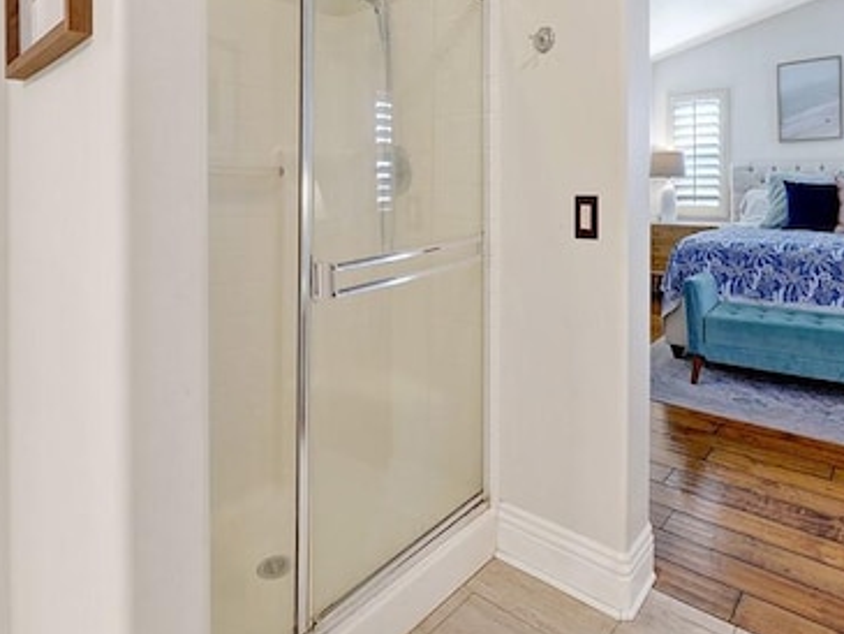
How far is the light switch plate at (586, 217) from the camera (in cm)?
168.4
